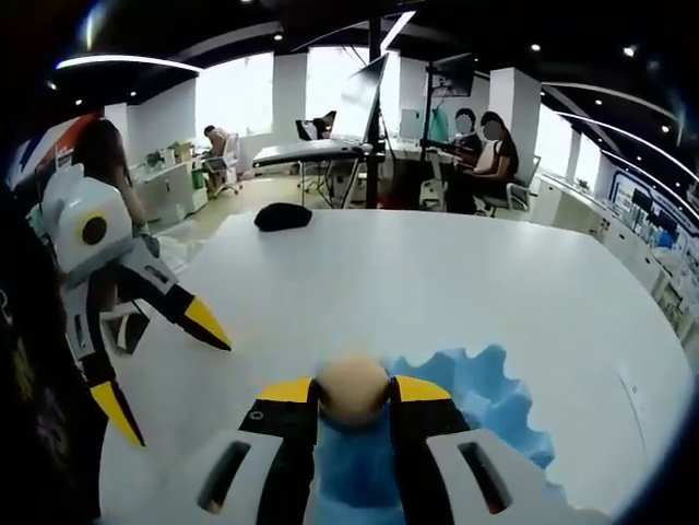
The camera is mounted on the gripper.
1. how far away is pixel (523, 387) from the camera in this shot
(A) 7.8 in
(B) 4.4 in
(B) 4.4 in
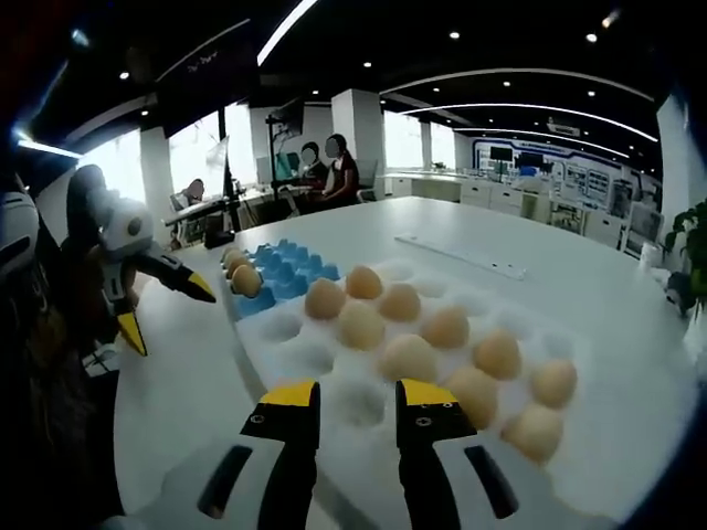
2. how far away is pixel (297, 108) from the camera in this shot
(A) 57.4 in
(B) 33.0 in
(A) 57.4 in
